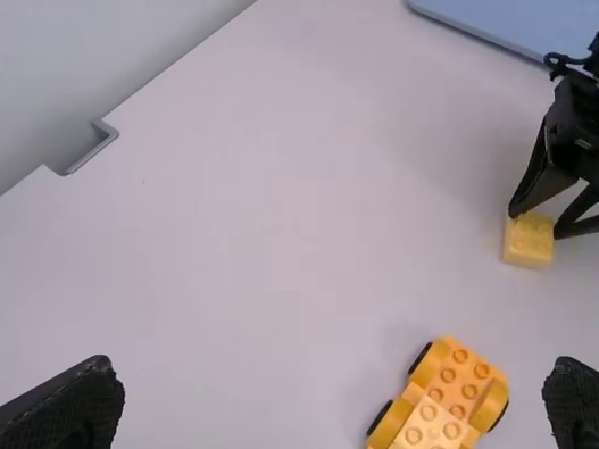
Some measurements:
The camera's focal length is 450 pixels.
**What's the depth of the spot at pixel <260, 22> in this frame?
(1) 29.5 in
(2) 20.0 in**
2

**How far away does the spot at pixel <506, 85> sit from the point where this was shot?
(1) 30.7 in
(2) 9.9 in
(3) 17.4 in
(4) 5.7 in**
3

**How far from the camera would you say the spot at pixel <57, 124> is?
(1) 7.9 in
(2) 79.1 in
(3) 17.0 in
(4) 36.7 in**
3

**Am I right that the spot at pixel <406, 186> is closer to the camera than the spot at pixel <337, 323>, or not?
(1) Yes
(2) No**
2

